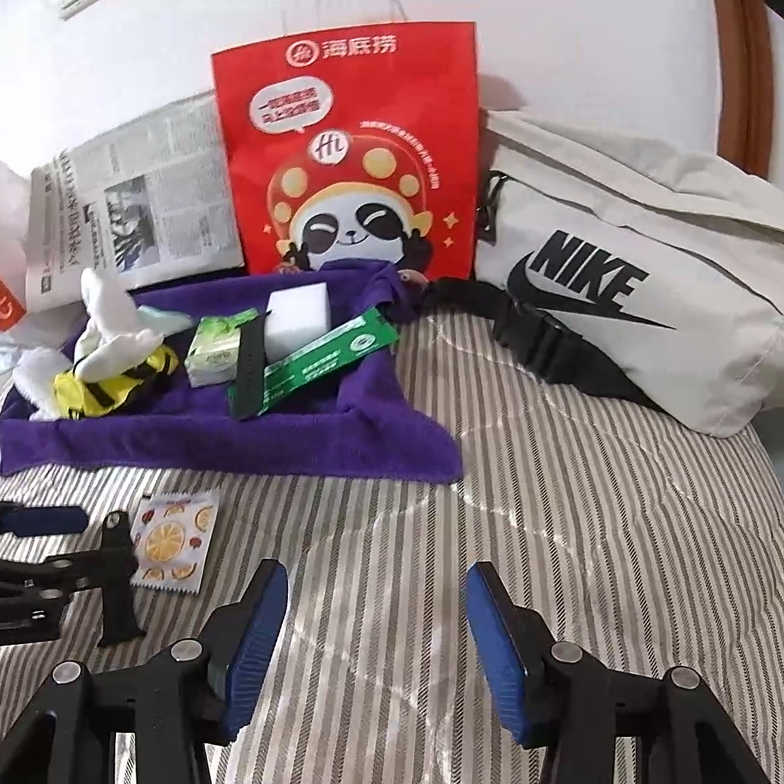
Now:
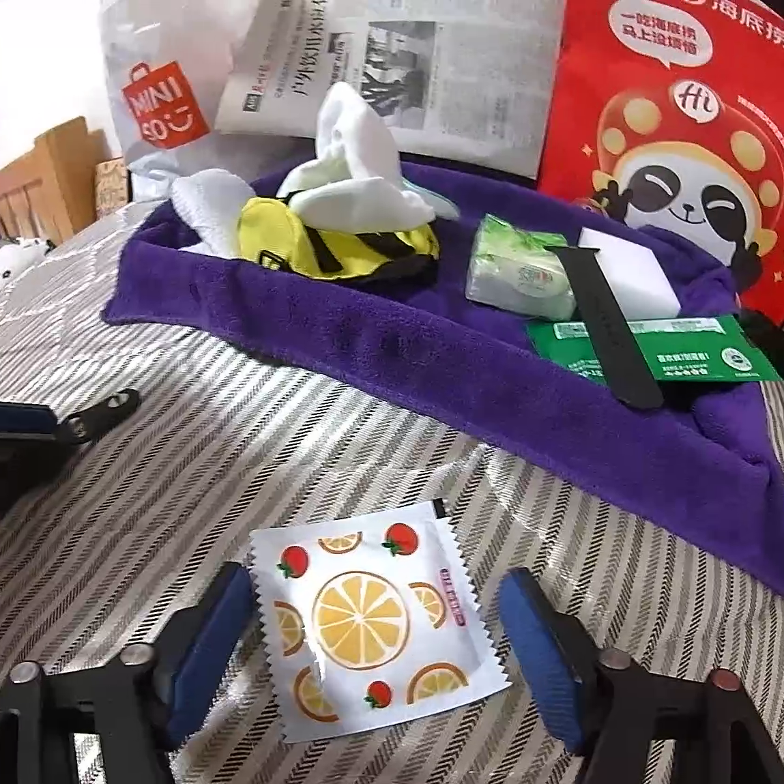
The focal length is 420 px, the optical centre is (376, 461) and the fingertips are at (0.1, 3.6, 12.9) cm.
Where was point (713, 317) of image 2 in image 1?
[359, 315]
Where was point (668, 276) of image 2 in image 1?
[333, 299]
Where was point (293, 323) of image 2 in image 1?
[96, 445]
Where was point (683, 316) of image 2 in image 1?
[336, 327]
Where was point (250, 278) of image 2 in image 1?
[66, 429]
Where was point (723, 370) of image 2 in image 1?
[348, 356]
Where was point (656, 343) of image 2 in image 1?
[305, 360]
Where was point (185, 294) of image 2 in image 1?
[38, 447]
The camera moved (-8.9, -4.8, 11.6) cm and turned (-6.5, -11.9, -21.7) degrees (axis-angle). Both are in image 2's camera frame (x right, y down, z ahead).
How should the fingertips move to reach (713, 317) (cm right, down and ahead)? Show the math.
In image 1: (359, 315)
Lens distortion: too large to triangulate
Depth by eye ≈ 16.4 cm
Right of the camera ≈ 18.4 cm
Down from the camera ≈ -7.8 cm
From the fingertips = (right, down, depth) - fingertips = (18.4, -7.8, 16.4) - (0.1, 3.6, 12.9) = (18.3, -11.4, 3.5) cm
Would closing now pinch that exact spot? no
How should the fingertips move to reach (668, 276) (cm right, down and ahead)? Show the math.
In image 1: (333, 299)
Lens distortion: too large to triangulate
Depth by eye ≈ 21.4 cm
Right of the camera ≈ 19.8 cm
Down from the camera ≈ -12.6 cm
From the fingertips = (right, down, depth) - fingertips = (19.8, -12.6, 21.4) - (0.1, 3.6, 12.9) = (19.7, -16.2, 8.5) cm
Would closing now pinch that exact spot? no
